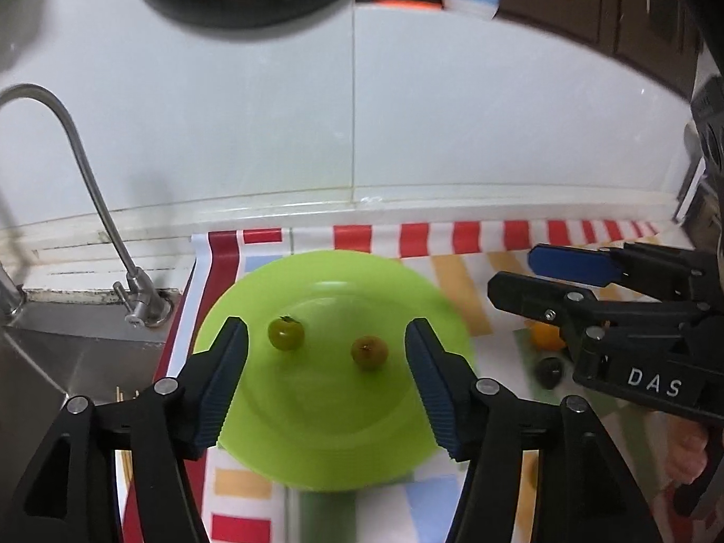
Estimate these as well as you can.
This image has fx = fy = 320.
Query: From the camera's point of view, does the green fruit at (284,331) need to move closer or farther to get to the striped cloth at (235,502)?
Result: Closer
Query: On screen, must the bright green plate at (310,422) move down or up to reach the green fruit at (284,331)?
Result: Up
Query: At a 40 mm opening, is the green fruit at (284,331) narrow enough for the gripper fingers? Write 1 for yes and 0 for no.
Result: 1
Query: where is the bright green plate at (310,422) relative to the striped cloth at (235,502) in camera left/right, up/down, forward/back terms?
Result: Right: 50 mm / up: 47 mm / forward: 46 mm
